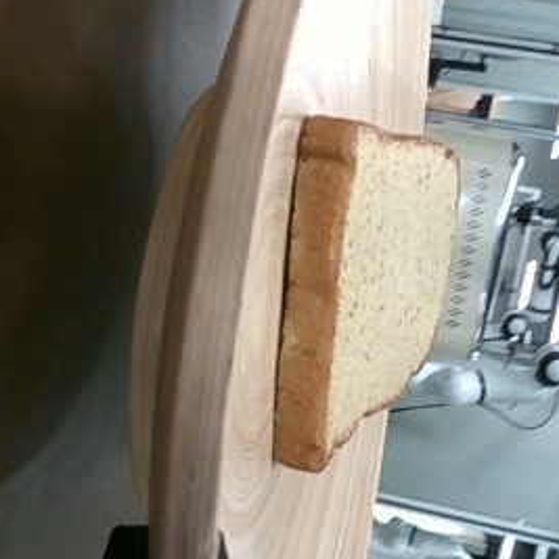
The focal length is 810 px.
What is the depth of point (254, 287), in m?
0.160
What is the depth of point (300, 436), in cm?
18.6
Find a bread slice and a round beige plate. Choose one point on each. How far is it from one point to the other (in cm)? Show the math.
Bread slice: at (375, 191), depth ≈ 18.7 cm
Round beige plate: at (329, 38), depth ≈ 20.1 cm
Offset in the image plane ≈ 4.0 cm
Depth offset = 20.1 − 18.7 = 1.4 cm
Distance = √(offset in the image plane² + depth offset²) = √(4.0² + 1.4²) = 4.2 cm
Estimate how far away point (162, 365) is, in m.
0.105
